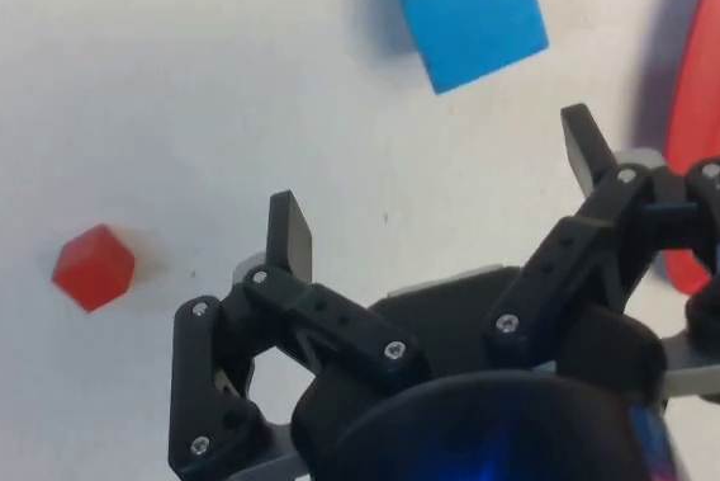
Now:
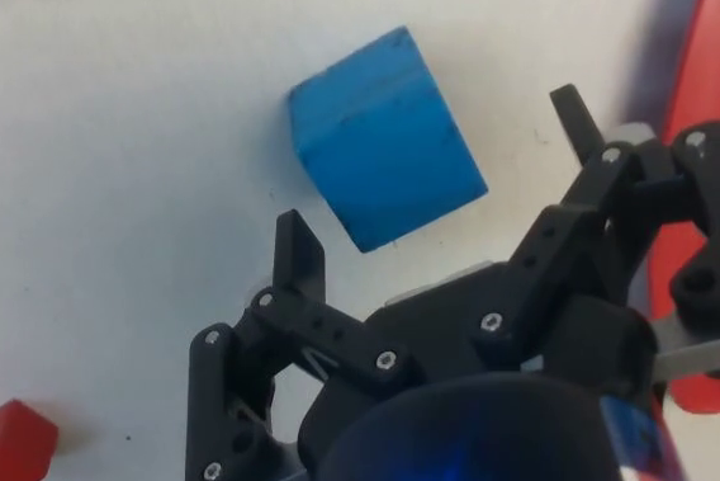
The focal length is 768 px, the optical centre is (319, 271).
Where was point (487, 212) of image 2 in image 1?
[544, 73]
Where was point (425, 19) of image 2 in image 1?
out of view
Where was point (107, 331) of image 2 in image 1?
[192, 163]
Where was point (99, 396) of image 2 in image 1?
[176, 228]
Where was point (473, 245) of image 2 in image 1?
[527, 106]
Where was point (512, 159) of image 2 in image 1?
[573, 22]
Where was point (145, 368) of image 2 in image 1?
[220, 204]
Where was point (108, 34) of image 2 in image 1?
out of view
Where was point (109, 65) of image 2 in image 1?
out of view
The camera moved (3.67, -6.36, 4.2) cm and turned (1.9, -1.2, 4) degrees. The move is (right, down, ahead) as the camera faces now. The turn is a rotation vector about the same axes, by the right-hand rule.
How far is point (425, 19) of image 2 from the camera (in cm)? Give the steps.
Match in image 1: out of view, so can't triangulate
Estimated depth ~ 27.8 cm
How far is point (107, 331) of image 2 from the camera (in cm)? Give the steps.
Match in image 1: (192, 163)
Lens distortion: small
With the camera's turn undone = (192, 163) rotated by (-1.9, 1.2, -4) degrees = (203, 198)
Parallax in y = 198 - 331 = -133 px
Pixels from centre = 198 - 271 = -73 px
Depth = (focal length * move down - pixels from centre * move ahead) / parallax = (768 * (-6.36) - (-73) * 4.2) / (-133) = (-4884.48 - (-306.6)) / (-133) = -4577.88 / (-133) = 34.4 cm
